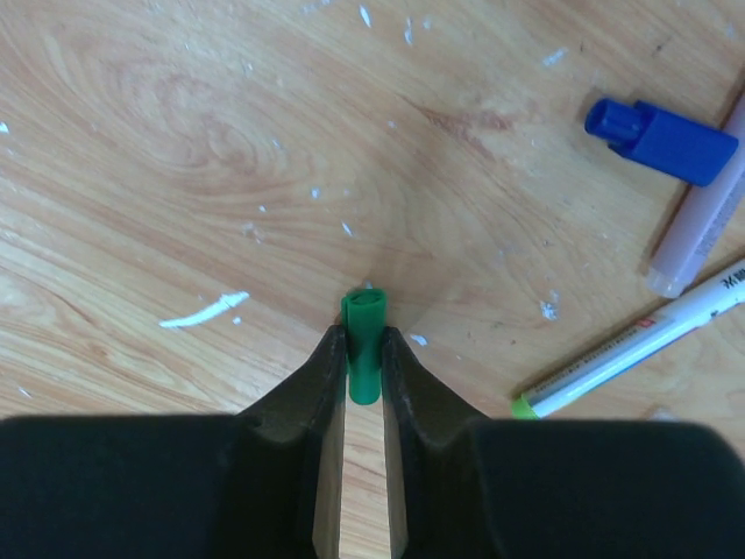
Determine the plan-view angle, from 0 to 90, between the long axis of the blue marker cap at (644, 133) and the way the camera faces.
72 degrees
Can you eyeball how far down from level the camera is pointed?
59 degrees
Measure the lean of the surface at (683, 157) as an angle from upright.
89 degrees
